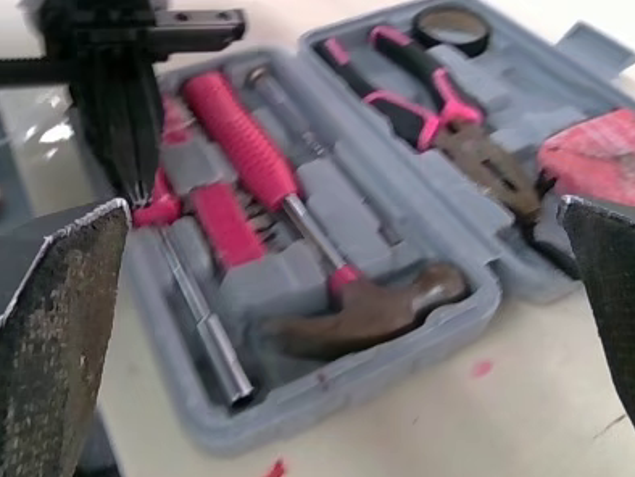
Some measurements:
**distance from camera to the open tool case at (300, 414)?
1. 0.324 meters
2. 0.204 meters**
2

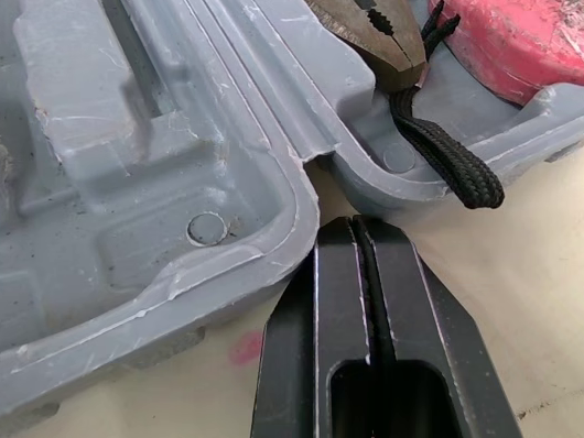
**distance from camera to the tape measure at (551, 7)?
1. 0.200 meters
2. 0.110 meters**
2

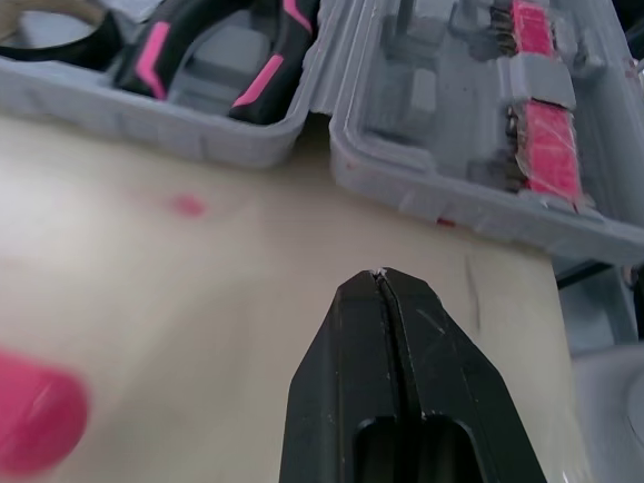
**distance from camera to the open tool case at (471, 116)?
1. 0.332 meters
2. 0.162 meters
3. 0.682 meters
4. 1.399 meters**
2

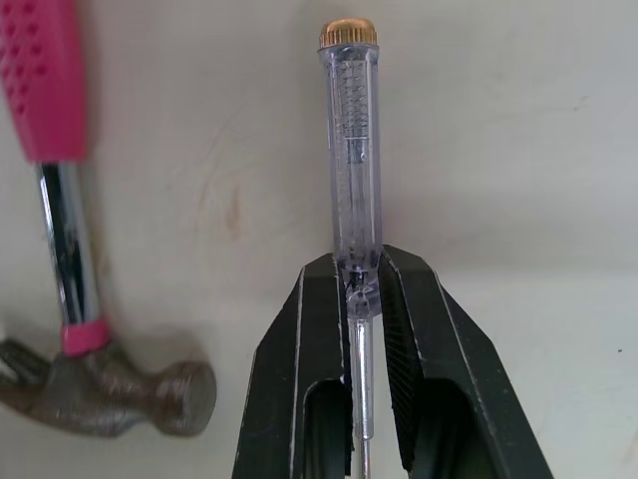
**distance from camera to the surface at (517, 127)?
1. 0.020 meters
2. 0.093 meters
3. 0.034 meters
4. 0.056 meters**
2

